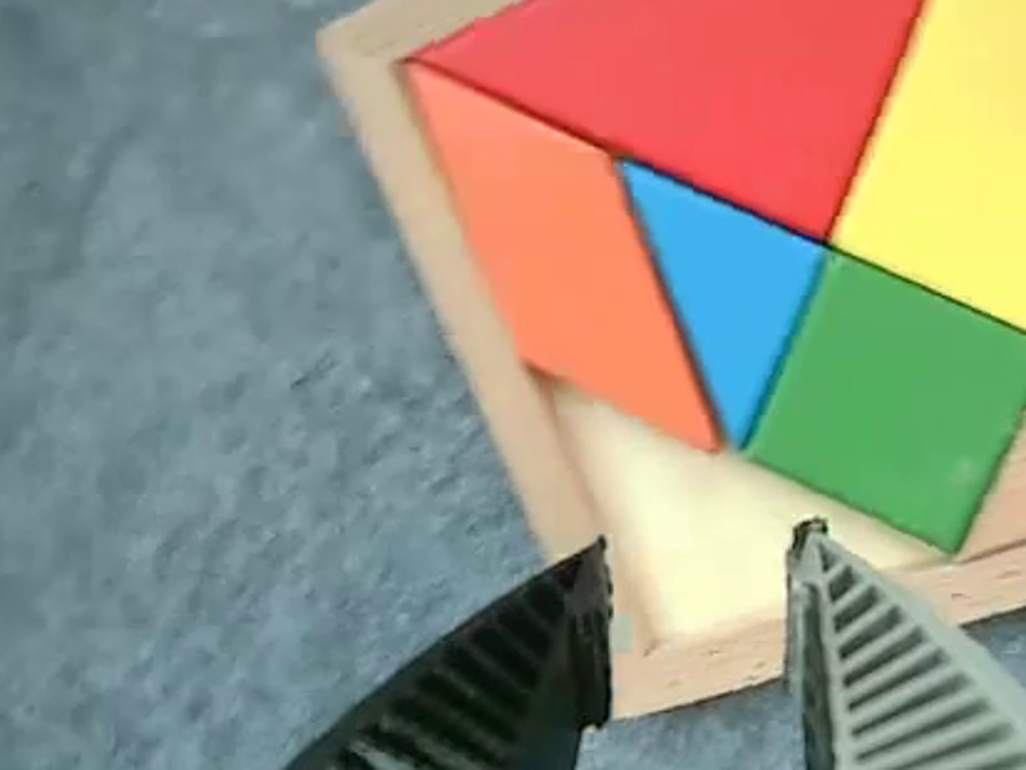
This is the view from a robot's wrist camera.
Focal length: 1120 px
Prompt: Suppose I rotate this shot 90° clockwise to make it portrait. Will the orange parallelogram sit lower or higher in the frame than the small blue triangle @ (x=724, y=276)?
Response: higher

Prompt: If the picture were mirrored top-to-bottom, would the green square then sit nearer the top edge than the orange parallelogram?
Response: yes

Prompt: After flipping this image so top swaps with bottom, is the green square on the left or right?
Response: right

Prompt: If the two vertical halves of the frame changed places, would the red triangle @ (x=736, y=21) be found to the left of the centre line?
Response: yes

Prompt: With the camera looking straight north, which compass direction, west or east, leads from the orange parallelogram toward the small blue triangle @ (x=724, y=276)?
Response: east

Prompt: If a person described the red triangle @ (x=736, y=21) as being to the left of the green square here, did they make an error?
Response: no

